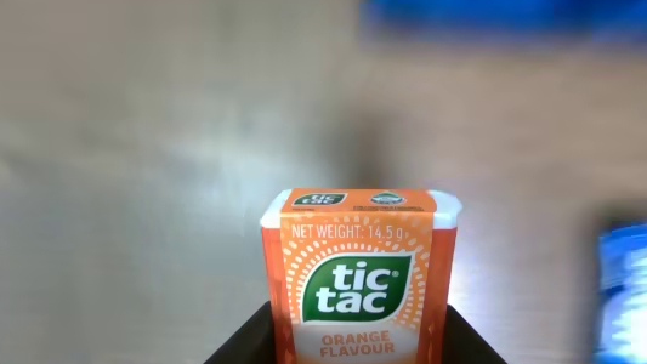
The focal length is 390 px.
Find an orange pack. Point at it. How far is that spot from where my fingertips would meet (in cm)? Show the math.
Where the fingertips would meet: at (351, 329), depth ≈ 9.6 cm
Orange pack: at (357, 242), depth ≈ 7.5 cm
Ahead = object depth - fingertip depth = 7.5 - 9.6 = -2.1 cm
Right of the fingertips ≈ 0.1 cm
Down from the fingertips ≈ -2.5 cm
Distance = √(ahead² + right² + down²) = √((-2.1)² + 0.1² + (-2.5)²) = 3.3 cm
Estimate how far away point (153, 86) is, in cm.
19.8
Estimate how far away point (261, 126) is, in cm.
19.9
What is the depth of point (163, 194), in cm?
19.8
